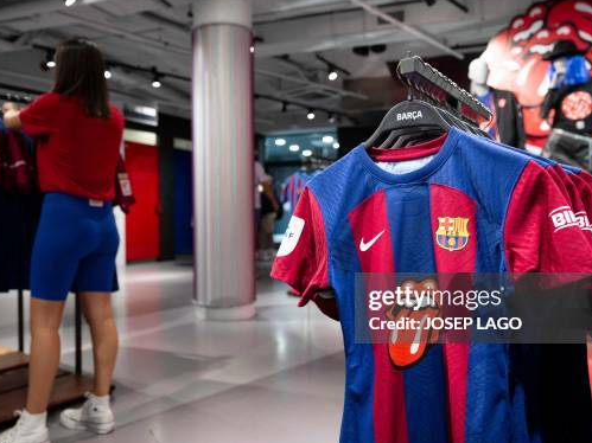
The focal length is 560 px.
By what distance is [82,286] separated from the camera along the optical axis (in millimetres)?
2426

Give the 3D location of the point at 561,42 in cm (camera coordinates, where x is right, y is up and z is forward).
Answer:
(187, 127, 397)

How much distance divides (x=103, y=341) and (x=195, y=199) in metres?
2.87

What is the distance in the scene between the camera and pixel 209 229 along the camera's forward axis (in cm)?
516

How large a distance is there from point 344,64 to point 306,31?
2428 mm

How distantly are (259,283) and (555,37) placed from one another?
4.81 m

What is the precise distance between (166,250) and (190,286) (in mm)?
4508

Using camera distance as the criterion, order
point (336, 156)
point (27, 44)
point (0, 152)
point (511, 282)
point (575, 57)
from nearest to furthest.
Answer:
point (511, 282) < point (0, 152) < point (575, 57) < point (27, 44) < point (336, 156)

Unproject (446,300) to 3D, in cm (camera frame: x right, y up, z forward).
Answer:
(30, -16, 111)

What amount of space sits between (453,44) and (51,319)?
24.4 ft

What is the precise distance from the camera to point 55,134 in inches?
87.8

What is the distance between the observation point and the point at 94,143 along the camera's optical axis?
7.54 ft

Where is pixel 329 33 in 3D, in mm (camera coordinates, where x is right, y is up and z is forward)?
(424, 2403, 7157)

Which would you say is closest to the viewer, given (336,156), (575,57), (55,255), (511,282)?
(511,282)

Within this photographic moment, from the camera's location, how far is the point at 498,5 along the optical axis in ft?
21.4

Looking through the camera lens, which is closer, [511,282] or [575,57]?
[511,282]

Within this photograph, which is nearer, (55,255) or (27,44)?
(55,255)

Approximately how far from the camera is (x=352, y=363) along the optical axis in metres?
1.17

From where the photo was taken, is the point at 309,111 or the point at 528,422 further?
the point at 309,111

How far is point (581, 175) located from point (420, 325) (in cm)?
48

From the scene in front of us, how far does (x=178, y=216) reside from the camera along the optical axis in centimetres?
1261

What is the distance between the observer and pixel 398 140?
54.3 inches

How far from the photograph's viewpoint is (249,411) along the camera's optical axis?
2718 mm
